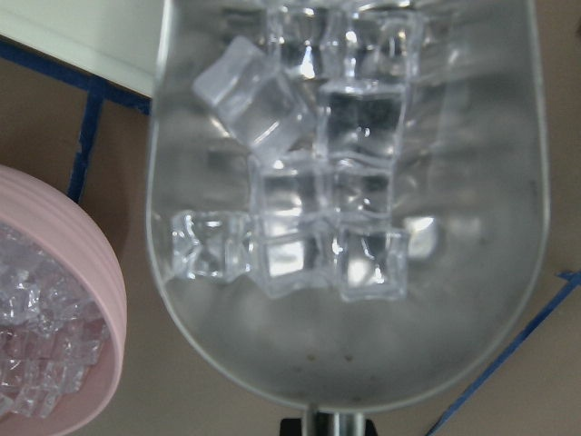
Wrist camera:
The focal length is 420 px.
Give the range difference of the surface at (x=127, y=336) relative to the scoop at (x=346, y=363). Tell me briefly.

19.9 centimeters.

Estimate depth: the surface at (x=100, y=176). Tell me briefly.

Somewhere near 29.0 centimeters.

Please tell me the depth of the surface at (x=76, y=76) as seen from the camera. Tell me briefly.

About 25.7 centimeters.

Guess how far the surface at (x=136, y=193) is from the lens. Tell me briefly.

That's 29.8 centimeters.

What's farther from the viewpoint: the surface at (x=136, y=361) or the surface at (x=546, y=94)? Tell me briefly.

The surface at (x=136, y=361) is deeper.

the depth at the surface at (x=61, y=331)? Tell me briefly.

The depth is 29.0 centimeters.

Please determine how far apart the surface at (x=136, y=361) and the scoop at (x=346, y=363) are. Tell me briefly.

About 27.9 centimeters apart.

